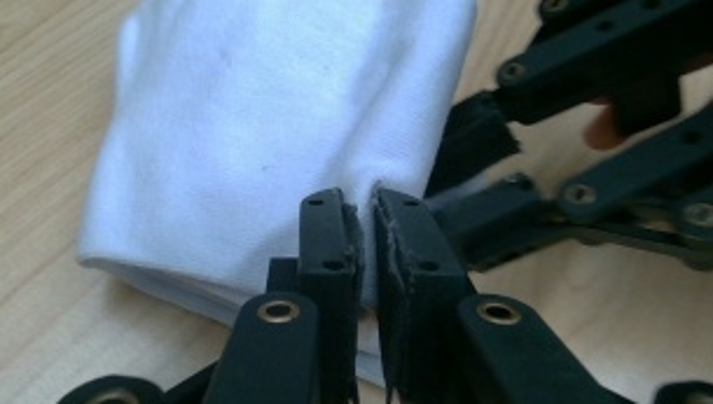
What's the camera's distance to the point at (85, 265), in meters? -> approx. 0.102 meters
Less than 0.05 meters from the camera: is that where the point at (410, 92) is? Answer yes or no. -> no
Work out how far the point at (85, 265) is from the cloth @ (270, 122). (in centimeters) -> approx. 4.9 centimeters
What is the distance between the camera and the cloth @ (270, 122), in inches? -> approx. 4.2 inches
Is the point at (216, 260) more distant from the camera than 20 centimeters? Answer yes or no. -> no
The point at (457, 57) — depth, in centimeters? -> approx. 10.6 centimeters
